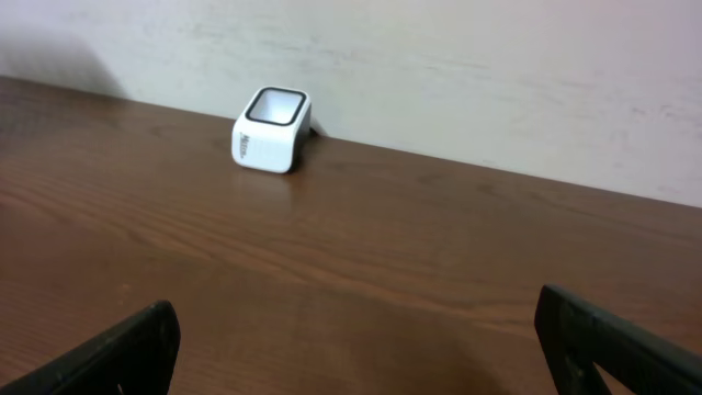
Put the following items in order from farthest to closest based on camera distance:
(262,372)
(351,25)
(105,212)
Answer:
(351,25) → (105,212) → (262,372)

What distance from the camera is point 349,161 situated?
0.551 metres

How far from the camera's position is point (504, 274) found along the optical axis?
0.367 metres

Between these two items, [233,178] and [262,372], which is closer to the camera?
[262,372]

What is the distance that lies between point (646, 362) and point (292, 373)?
234 mm

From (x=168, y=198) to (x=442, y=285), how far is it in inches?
12.77

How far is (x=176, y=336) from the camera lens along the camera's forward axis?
0.315ft

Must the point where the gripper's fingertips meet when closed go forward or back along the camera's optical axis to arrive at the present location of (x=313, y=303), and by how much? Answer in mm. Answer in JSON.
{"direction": "forward", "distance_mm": 215}

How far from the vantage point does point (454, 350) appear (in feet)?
0.931

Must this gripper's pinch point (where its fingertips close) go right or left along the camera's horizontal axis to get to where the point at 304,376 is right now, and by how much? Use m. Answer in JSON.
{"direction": "left", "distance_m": 0.031}

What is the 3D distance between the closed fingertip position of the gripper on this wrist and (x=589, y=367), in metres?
0.058

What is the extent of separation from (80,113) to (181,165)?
270 millimetres

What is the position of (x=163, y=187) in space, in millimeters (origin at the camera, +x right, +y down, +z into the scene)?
(-228, -11, 439)

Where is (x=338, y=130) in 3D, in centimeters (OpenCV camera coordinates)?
(-1.6, -11.3, 61.2)

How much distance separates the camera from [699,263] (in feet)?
1.385

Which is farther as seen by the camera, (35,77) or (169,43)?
(35,77)

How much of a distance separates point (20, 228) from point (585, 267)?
23.29 inches

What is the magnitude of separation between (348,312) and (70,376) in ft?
0.847

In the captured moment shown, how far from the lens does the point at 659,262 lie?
1.363ft

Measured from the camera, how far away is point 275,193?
0.452 m

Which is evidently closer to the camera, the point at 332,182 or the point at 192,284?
the point at 192,284

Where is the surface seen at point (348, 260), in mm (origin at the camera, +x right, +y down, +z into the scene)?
(0, 65, 361)

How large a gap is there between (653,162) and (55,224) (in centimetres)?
77.9

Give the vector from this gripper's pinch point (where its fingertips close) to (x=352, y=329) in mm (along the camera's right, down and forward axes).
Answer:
(4, 74, 195)

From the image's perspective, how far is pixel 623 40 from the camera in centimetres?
46.3

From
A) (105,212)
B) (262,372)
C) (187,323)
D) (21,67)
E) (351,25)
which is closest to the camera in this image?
(262,372)

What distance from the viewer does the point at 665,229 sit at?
481 millimetres
